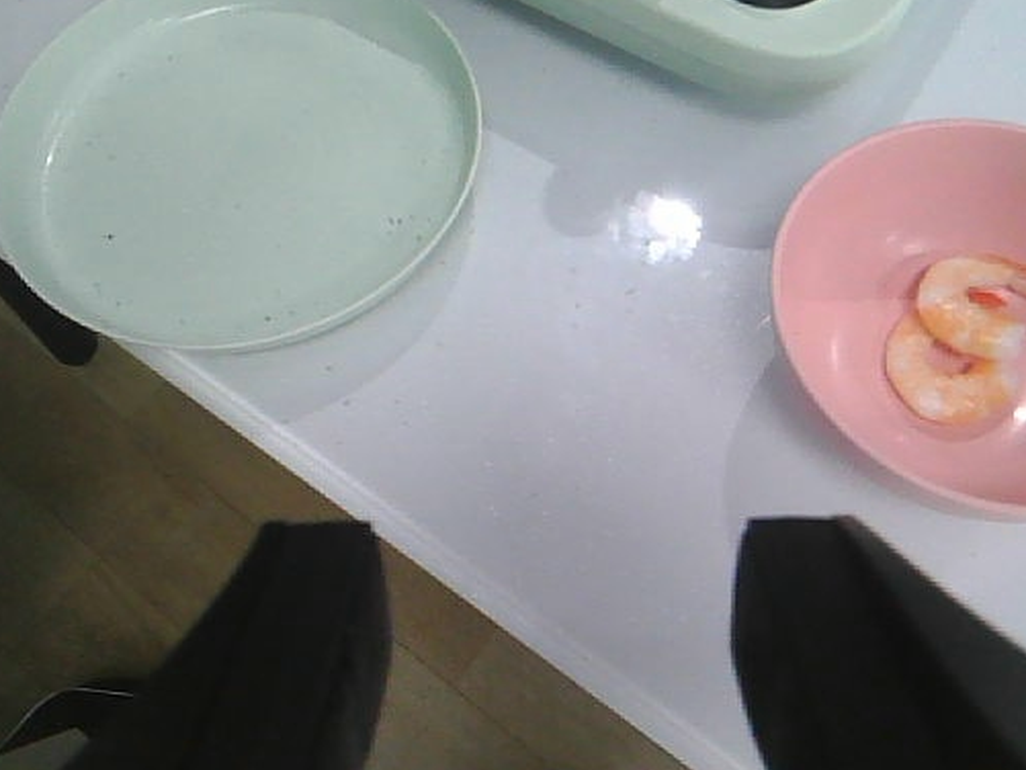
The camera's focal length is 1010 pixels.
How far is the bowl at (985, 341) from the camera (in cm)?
32.9
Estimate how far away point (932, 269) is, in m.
0.355
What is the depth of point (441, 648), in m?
1.080
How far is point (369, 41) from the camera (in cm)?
42.6
